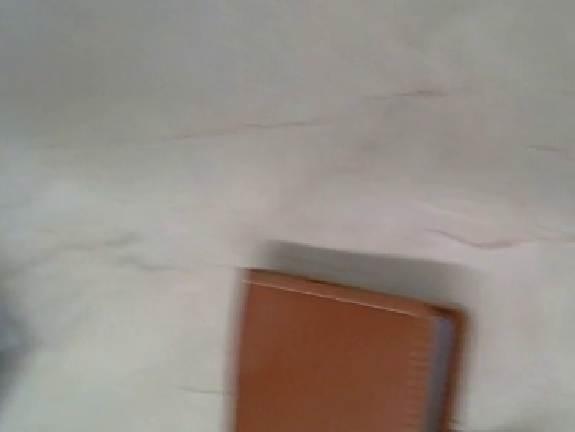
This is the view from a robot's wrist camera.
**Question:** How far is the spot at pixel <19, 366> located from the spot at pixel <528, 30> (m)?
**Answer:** 0.257m

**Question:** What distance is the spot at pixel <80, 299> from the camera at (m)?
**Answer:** 0.273m

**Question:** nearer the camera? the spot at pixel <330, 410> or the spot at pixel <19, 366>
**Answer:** the spot at pixel <330, 410>

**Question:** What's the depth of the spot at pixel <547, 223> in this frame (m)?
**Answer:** 0.180m

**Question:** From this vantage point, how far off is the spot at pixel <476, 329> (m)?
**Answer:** 0.190m

